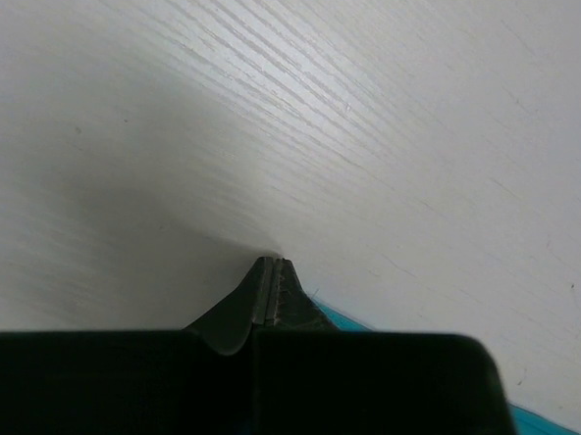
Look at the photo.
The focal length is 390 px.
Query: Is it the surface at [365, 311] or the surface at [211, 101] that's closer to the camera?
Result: The surface at [211, 101].
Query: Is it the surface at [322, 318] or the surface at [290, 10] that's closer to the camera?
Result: The surface at [322, 318].
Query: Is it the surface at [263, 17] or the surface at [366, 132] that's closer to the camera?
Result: The surface at [263, 17].
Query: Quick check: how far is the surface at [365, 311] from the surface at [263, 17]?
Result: 12.2 cm.
